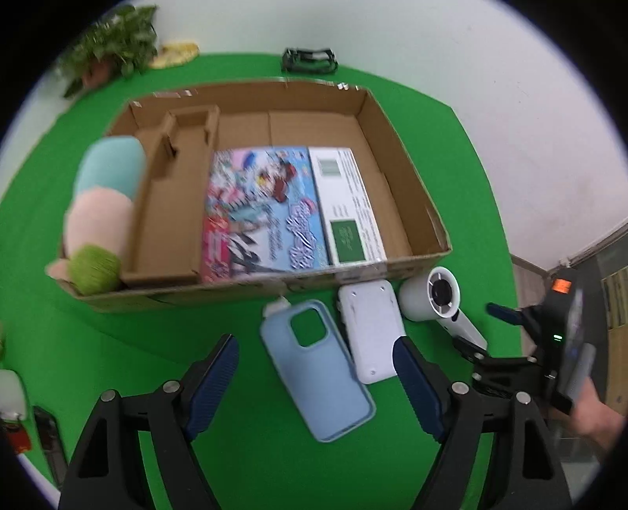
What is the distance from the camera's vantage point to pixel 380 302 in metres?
0.264

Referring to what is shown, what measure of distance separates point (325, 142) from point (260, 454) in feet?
1.478

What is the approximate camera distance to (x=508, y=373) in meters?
0.156

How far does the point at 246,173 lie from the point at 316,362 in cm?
23.5

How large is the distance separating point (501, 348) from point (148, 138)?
72.6 cm

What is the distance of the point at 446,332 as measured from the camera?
294 millimetres

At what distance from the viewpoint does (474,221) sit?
387 millimetres

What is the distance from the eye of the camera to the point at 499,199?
983mm

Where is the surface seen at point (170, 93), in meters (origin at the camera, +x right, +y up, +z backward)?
(-0.260, 0.315, -0.282)

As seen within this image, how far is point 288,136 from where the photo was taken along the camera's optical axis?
355 millimetres

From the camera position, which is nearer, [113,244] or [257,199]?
[113,244]

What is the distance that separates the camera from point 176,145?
27.3cm

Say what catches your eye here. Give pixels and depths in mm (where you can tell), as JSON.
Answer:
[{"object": "potted plant", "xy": [114, 42]}, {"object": "colourful picture box", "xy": [267, 207], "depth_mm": 259}, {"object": "white handheld fan", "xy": [431, 297], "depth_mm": 243}, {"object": "cardboard box", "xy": [404, 168], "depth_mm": 298}, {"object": "white power bank", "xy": [373, 329], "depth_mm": 252}, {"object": "light blue phone case", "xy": [318, 372], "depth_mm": 243}]

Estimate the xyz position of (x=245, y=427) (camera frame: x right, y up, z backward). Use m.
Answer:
(-0.077, -0.165, -0.211)

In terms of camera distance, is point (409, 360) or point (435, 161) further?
point (435, 161)

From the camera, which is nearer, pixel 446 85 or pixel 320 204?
pixel 320 204

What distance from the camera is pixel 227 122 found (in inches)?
13.83

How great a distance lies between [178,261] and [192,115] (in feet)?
0.793
